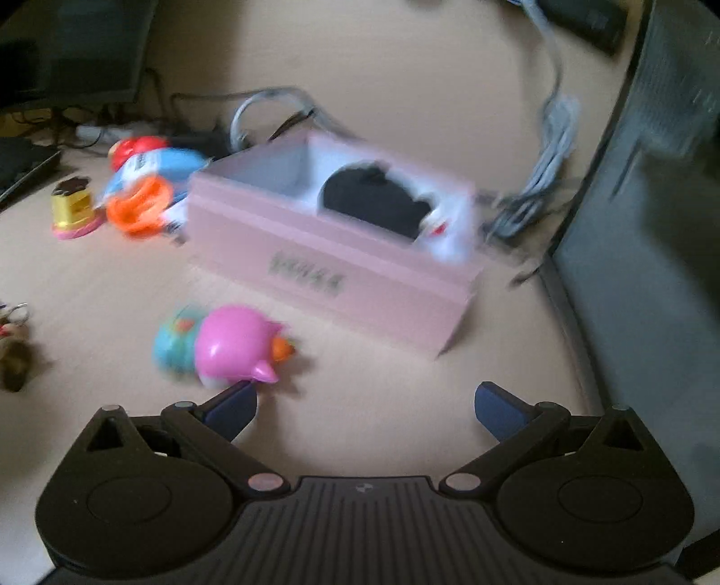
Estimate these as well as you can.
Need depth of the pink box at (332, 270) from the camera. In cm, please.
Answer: 20 centimeters
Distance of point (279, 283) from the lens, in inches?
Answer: 8 inches
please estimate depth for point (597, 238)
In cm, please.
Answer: 25 centimeters
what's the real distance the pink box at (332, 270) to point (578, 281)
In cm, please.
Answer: 22 centimeters
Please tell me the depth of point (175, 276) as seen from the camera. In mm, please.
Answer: 207 millimeters
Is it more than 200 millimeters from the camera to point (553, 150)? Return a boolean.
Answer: true
